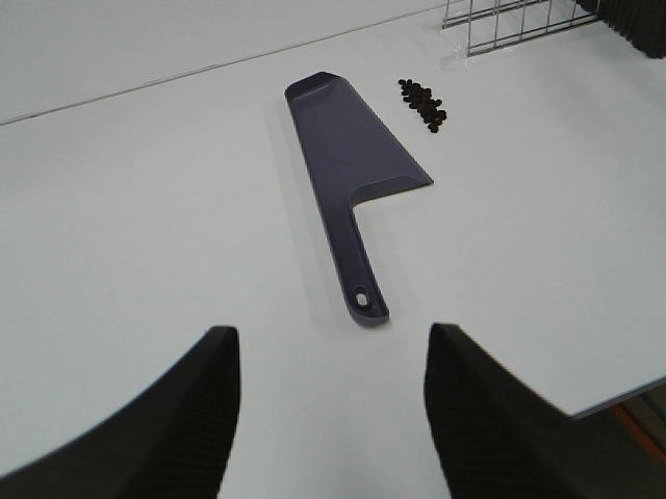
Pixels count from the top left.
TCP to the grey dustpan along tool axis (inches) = 15.8
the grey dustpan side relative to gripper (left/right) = right
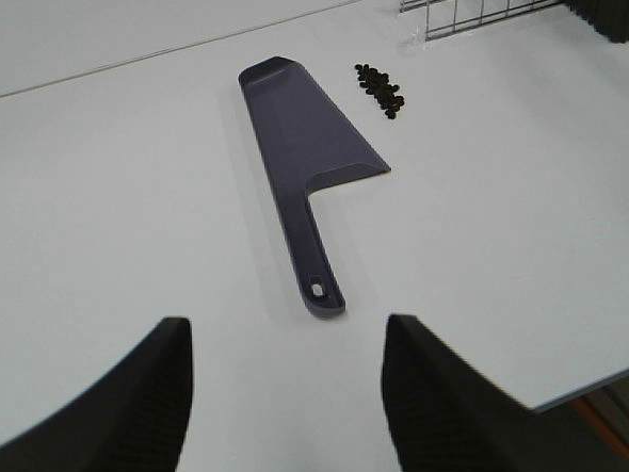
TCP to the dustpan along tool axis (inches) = 16.1
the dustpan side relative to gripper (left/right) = right
